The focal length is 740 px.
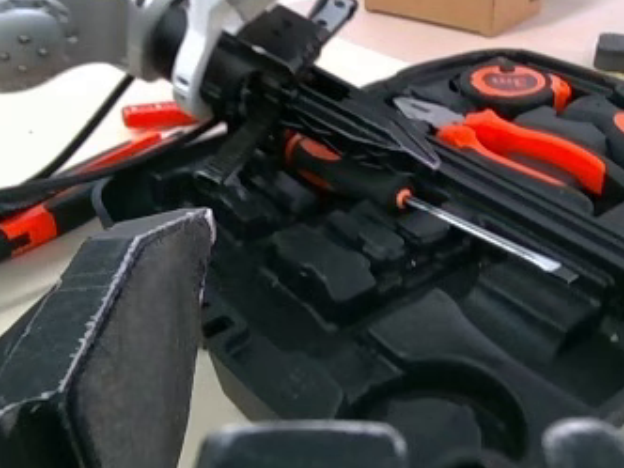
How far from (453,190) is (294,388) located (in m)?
0.113

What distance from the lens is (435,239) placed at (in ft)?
0.990

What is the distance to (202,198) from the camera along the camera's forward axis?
345 millimetres

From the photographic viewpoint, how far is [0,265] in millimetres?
361

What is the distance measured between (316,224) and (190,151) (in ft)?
0.248

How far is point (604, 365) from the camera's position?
0.814 feet

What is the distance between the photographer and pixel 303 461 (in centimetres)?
4.9

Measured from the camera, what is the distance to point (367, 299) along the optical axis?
0.286m

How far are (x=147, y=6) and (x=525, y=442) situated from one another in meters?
0.236

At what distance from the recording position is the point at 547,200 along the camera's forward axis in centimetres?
29.8

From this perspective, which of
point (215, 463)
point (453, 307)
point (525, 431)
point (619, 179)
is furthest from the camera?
point (619, 179)

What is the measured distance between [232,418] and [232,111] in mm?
138

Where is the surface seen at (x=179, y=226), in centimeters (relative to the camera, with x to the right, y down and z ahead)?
(-1.6, -0.1, 9.3)

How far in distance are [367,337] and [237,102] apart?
128 millimetres

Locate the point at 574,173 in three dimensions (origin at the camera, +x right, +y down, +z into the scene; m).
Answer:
(0.121, -0.028, 0.333)

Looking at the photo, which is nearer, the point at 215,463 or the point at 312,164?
the point at 215,463

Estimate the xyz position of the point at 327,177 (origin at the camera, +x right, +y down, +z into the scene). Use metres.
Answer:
(0.008, -0.025, 0.328)

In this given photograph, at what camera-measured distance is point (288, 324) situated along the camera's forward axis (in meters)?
0.286

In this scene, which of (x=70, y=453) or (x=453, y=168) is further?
(x=453, y=168)

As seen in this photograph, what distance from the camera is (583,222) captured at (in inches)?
11.27

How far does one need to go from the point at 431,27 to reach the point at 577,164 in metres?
0.329

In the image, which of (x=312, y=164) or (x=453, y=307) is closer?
(x=453, y=307)

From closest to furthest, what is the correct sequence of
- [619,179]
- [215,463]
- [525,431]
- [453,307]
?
[215,463] < [525,431] < [453,307] < [619,179]
